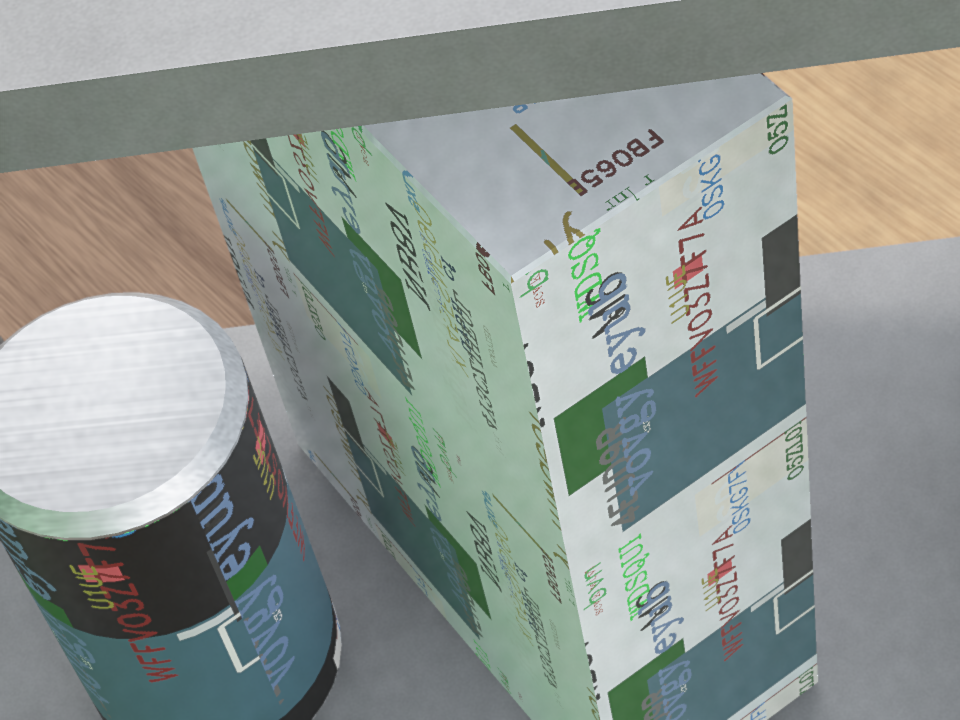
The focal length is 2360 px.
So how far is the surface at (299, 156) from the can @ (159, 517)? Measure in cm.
8.7 centimeters
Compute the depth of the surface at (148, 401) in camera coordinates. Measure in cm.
51.9 centimeters
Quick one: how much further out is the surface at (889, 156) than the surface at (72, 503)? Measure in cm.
179.8 centimeters
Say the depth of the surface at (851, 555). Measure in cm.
61.3 centimeters
